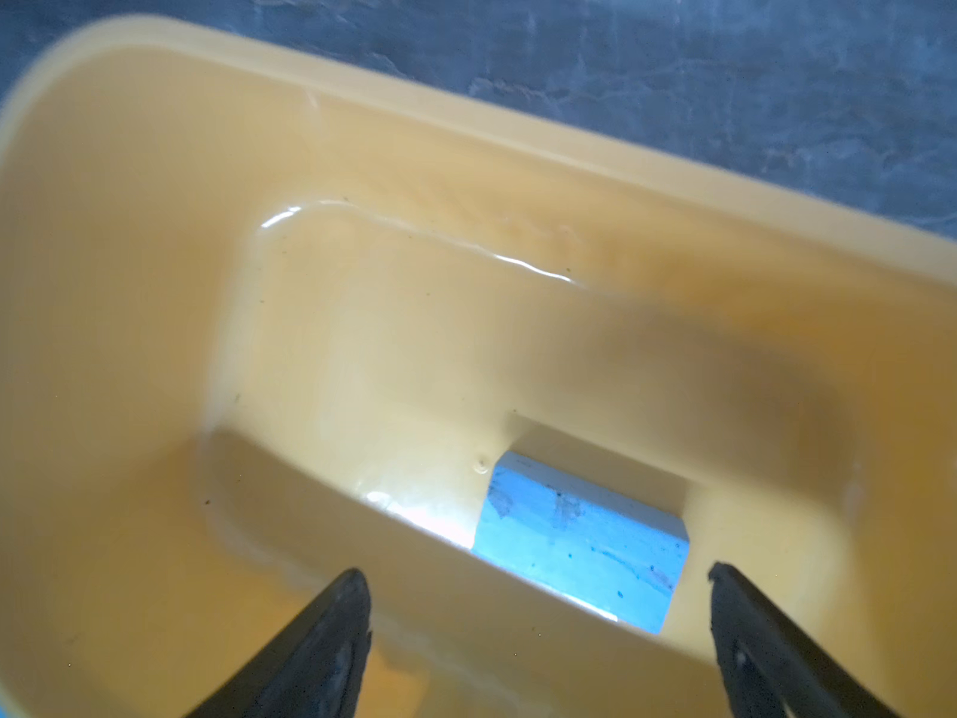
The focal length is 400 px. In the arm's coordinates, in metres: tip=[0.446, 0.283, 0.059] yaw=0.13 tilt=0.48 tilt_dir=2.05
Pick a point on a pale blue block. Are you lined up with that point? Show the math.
Pale blue block: at (564, 532)
Spot straight below the gripper: (554, 537)
Error right in the picture ≈ 0.003 m
Error up in the picture ≈ 0.002 m
Picture right, in the arm's axes = (cos(yaw), sin(yaw)) = (cos(0.13), sin(0.13)) = (0.992, 0.130)
Picture up, in the arm's axes = (-sin(yaw), cos(yaw)) = (-0.130, 0.992)
Move = error right × picture right + error up × picture up = 0.003 × (0.992, 0.130) + 0.002 × (-0.130, 0.992) = (0.003, 0.002) m
Goal = tip + move = (0.446, 0.283) + (0.003, 0.002) = (0.449, 0.285) m
Distance to move = √(0.003² + 0.002²) = 0.004 m
Lined up (within 0.02 m)? 0.004 < 0.02, so yes
